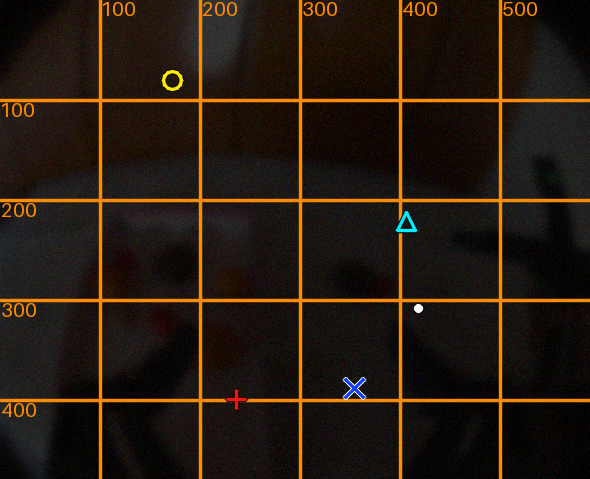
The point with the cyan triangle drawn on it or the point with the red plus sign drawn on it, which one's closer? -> The point with the red plus sign drawn on it.
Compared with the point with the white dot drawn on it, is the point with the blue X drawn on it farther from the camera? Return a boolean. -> False
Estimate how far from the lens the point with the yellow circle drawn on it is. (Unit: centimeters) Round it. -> Roughly 29 centimetres.
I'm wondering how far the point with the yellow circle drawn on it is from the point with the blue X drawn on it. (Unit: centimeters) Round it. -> Roughly 56 centimetres.
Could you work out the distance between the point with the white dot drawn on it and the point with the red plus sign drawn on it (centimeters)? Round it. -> Roughly 24 centimetres.
